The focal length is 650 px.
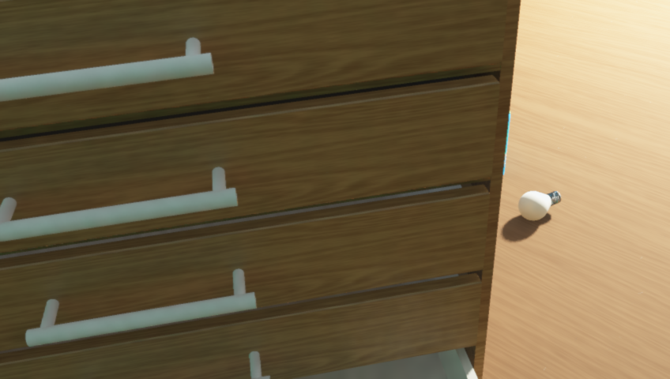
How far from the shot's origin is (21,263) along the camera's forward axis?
43.0 cm

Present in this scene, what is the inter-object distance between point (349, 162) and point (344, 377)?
0.960 ft

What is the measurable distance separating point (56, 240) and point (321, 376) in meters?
0.315

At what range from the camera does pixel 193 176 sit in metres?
0.413

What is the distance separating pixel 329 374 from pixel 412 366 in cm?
8.2

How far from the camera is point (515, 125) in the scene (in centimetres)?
104.0

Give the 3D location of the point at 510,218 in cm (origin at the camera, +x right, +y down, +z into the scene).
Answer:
(22.7, 3.7, 84.6)

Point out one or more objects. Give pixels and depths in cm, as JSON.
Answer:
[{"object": "bulb", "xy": [537, 204], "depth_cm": 81.6}]

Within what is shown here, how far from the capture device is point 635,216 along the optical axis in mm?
833

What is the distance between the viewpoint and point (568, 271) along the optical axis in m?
0.759

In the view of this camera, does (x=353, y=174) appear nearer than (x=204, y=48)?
No

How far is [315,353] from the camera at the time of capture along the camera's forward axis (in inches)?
20.61

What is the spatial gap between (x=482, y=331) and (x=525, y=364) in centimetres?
12.4

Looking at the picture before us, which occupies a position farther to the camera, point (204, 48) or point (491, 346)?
point (491, 346)

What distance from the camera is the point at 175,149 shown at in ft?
1.311

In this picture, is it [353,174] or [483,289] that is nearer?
[353,174]

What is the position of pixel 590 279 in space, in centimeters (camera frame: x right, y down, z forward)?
(29.2, 10.2, 74.6)

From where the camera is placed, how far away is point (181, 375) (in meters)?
0.511
